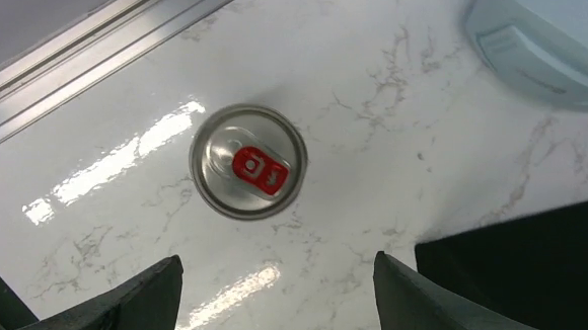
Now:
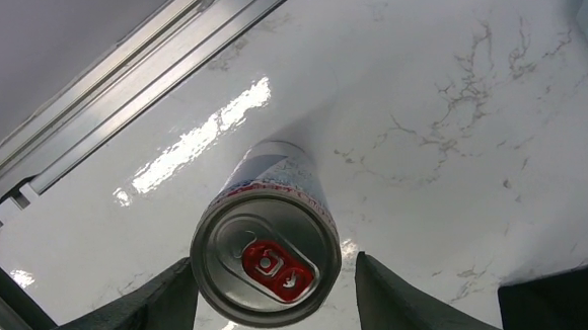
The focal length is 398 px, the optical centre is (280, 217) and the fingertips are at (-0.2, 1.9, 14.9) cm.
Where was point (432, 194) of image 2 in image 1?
[363, 162]
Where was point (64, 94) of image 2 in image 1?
[28, 54]
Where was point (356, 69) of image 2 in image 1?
[307, 52]
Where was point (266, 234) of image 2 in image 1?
[249, 142]
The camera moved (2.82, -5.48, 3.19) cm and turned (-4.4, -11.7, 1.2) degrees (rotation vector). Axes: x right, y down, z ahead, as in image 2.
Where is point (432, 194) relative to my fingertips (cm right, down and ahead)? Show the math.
Same point in image 1: (363, 162)
Lens distortion: small
Corrected for the turn = (363, 162) rotated by (4.4, 11.7, -1.2) degrees = (453, 123)
Shift in y = 123 - 194 = -71 px
Pixels from centre = 123 - 217 = -94 px
Depth = (focal length * move down - pixels from centre * move ahead) / shift = (398 * (-5.48) - (-94) * 3.19) / (-71) = (-2181.04 - (-299.86)) / (-71) = -1881.18 / (-71) = 26.5 cm
Right of the camera = (x - centre x) * depth / focal length = (432 - 280) * 26.5 / 398 = 10.1 cm
Down from the camera = (y - centre y) * depth / focal length = (194 - 217) * 26.5 / 398 = -1.5 cm
From the fingertips = (right, down, depth) - fingertips = (10.1, -1.5, 26.5) - (-0.2, 1.9, 14.9) = (10.3, -3.4, 11.6) cm
Would the fingertips close on that exact spot? no
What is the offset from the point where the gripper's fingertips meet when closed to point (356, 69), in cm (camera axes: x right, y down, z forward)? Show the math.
Same point in image 1: (307, 52)
Lens distortion: small
Corrected for the turn = (307, 52) rotated by (4.4, 11.7, -1.2) degrees = (389, 7)
Shift in y = 7 - 69 = -62 px
Pixels from centre = 7 - 217 = -210 px
Depth = (focal length * move down - pixels from centre * move ahead) / shift = (398 * (-5.48) - (-210) * 3.19) / (-62) = (-2181.04 - (-669.9)) / (-62) = -1511.14 / (-62) = 24.4 cm
Right of the camera = (x - centre x) * depth / focal length = (356 - 280) * 24.4 / 398 = 4.7 cm
Down from the camera = (y - centre y) * depth / focal length = (69 - 217) * 24.4 / 398 = -9.1 cm
From the fingertips = (right, down, depth) - fingertips = (4.7, -9.1, 24.4) - (-0.2, 1.9, 14.9) = (4.9, -11.0, 9.5) cm
Would the fingertips close on that exact spot? no
